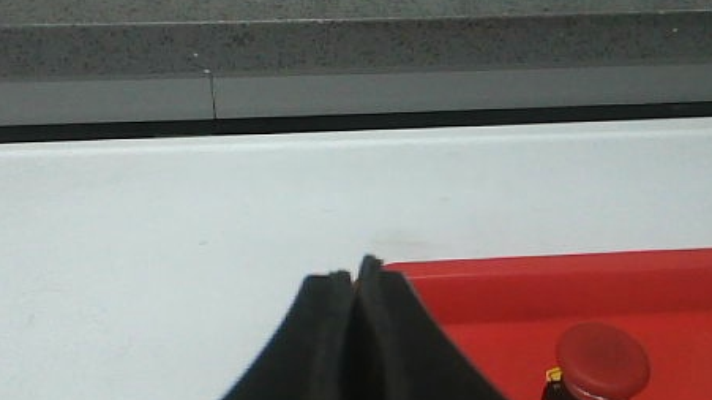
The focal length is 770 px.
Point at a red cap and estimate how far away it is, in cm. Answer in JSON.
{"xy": [605, 366], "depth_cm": 32.0}
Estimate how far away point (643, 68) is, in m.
0.580
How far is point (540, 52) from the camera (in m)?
0.556
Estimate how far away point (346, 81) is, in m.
0.574
